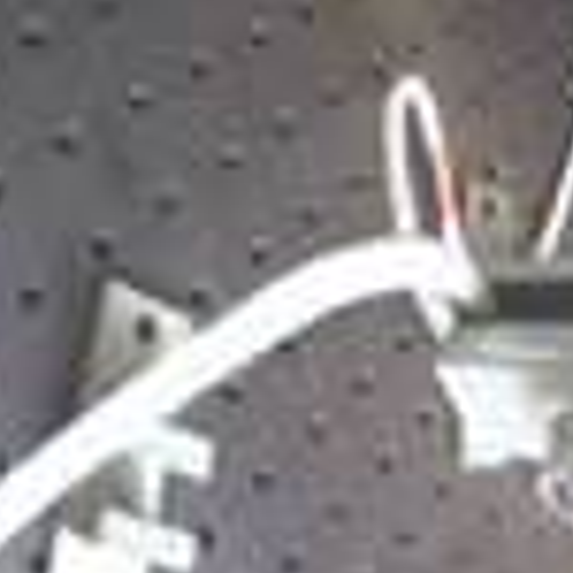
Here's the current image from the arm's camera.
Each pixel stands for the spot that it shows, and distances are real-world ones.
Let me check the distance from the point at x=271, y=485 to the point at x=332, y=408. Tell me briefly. Straight line: 3.2 centimeters.
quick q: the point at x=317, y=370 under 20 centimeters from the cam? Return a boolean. false
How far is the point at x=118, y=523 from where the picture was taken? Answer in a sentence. The depth is 19.6 centimeters.
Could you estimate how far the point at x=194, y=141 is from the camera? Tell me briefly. Somewhere near 24.7 centimeters.
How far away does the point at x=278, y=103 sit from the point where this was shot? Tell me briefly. Maybe 26.7 centimeters.
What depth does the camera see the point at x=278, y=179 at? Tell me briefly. Somewhere near 26.6 centimeters.
